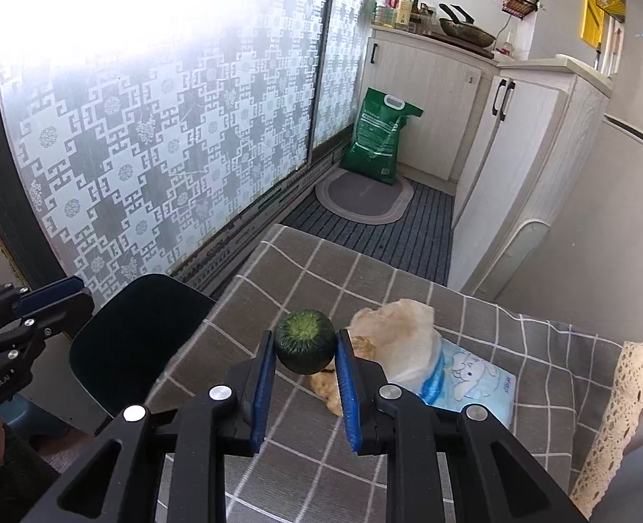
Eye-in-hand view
(1) Roughly how much farther back than the grey checked table at (306, 487) is the point at (395, 327)?
Solution: Roughly 6.7 centimeters
(2) Give the depth of the blue tissue pack at (470, 379) relative to the camera.
Solution: Roughly 16.3 centimeters
(3) Work out how far pixel (234, 473) is from the camera's viewpoint.
Solution: Roughly 10.8 centimeters
(4) What depth would a depth sensor at the camera report for pixel (310, 154)?
Solution: Roughly 103.8 centimeters
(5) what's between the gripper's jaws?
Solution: a round dark green vegetable
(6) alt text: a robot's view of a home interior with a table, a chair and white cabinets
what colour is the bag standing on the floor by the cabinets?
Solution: green
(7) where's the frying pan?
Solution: on the counter above the white cabinets
